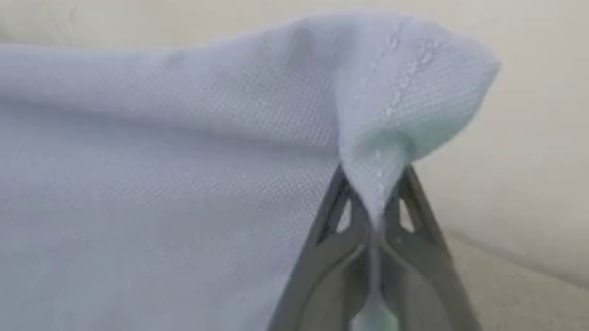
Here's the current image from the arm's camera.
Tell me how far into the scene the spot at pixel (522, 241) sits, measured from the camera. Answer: 47.8 centimeters
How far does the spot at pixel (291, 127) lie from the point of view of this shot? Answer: 14.9 centimeters
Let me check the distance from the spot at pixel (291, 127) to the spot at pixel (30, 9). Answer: 55.2 centimeters
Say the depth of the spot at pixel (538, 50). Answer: 32.7 centimeters
